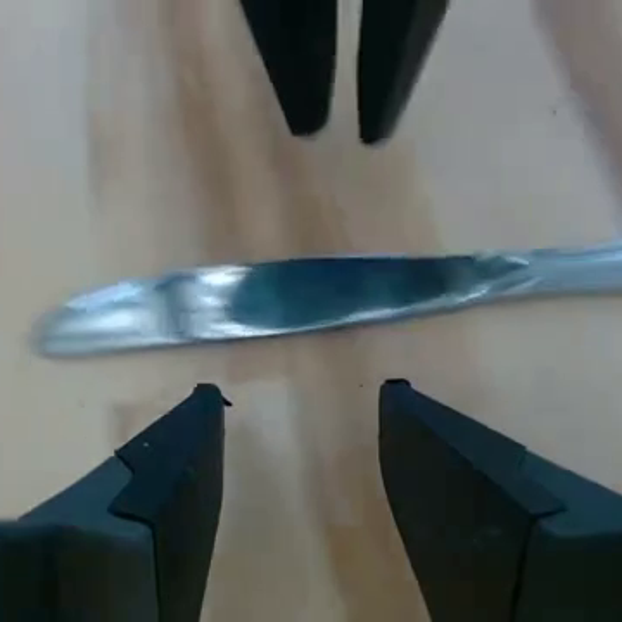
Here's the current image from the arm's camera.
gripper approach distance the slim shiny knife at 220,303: 0.035 m
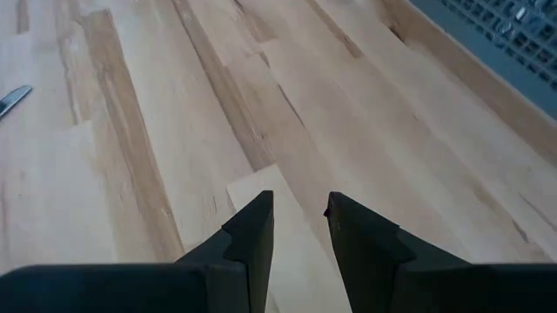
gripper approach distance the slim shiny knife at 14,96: 0.179 m
